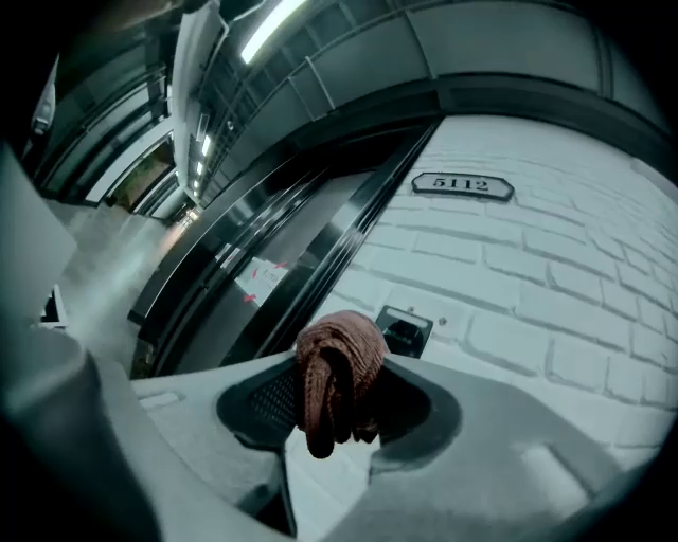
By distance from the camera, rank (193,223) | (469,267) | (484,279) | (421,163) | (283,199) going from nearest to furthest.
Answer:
(484,279), (469,267), (421,163), (283,199), (193,223)

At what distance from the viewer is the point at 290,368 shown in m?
0.074

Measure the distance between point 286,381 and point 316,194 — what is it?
1.341 metres

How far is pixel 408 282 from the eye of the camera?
253 mm

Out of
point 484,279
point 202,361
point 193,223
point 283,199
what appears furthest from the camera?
point 193,223

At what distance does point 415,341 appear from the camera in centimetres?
17.3

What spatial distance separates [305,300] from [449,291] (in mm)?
238

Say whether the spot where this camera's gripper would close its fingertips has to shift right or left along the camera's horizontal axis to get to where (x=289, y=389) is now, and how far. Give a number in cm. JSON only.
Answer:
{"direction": "left", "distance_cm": 2.0}

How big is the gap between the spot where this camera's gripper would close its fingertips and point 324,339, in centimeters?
4.1

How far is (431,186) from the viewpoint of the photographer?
361 millimetres

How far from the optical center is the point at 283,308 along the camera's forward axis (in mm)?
273

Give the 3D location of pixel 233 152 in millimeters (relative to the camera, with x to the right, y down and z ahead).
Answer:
(-2249, -2483, 2550)

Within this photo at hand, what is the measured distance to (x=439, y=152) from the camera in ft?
1.619

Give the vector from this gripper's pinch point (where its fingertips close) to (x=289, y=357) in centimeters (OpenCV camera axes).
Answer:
(-2.1, -0.5, -2.6)

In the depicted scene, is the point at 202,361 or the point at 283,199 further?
the point at 283,199

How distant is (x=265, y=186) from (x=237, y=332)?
1.997m

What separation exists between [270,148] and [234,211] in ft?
4.155

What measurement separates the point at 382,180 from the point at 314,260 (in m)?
0.314

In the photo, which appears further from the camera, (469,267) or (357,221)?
(357,221)

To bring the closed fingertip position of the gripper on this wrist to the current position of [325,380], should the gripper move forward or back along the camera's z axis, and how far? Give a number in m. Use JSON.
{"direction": "back", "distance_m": 0.036}

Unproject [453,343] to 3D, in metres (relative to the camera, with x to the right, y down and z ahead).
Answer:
(0.147, 0.094, 0.172)

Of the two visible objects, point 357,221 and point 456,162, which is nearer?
point 357,221

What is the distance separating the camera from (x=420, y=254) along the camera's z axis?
27.4cm

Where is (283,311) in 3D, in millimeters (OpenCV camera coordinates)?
(-100, 72, 268)

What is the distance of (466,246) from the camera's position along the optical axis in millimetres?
241

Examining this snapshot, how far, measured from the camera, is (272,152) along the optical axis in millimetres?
2012

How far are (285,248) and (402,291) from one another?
2.489 ft
